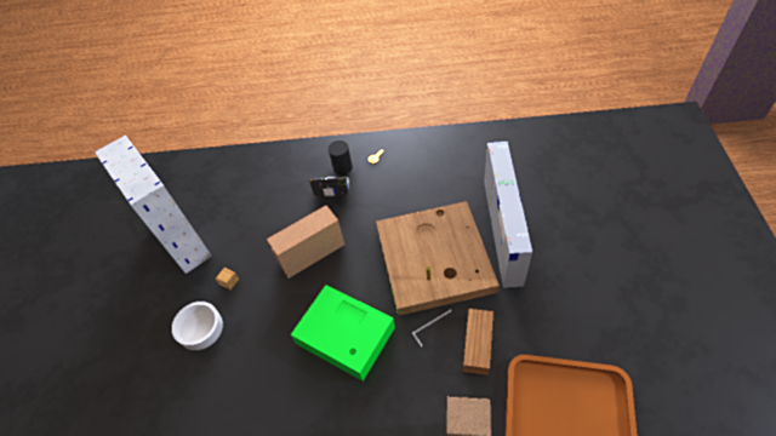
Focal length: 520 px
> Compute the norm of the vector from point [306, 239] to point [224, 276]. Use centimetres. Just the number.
17
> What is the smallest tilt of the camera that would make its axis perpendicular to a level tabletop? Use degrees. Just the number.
36
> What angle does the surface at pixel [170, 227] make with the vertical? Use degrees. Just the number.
0
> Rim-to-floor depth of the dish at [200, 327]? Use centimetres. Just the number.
2
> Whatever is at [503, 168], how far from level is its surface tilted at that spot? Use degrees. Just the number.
0
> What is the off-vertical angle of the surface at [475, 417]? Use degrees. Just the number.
90
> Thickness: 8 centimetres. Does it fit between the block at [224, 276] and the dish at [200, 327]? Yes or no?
No.
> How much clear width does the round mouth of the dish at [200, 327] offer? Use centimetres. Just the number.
7
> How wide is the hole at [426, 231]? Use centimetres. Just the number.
4
